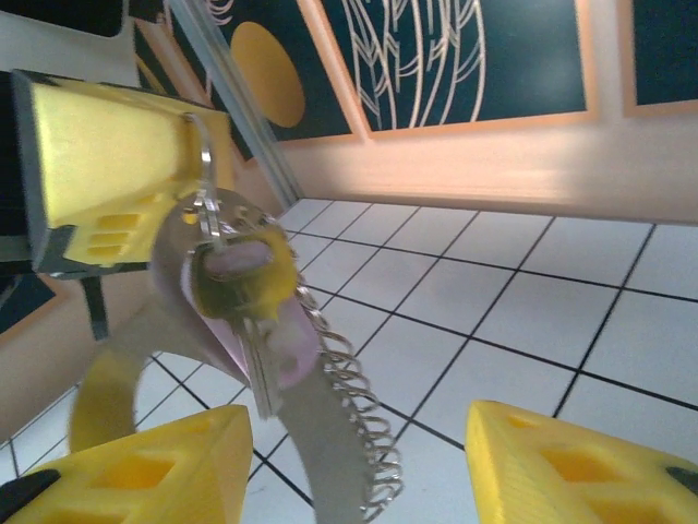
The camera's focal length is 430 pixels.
Which way to the key near <242, 265> from the tool tip, left or right? Answer: left
distance camera the key near <242, 265>
In meters, please. Answer: approx. 0.102 meters
